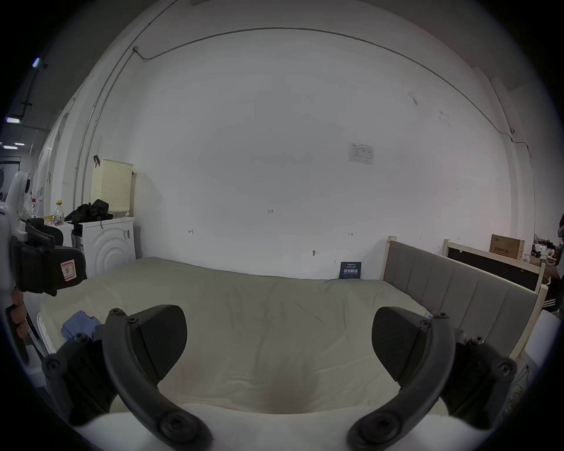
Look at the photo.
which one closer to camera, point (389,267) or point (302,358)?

Point (302,358)

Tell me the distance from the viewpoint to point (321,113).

111.6 cm

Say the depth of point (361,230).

118.8 cm

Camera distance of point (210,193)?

118.7 cm

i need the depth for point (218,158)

116.5 cm

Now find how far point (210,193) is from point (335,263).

109.3 cm

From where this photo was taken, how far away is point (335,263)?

121.0 cm

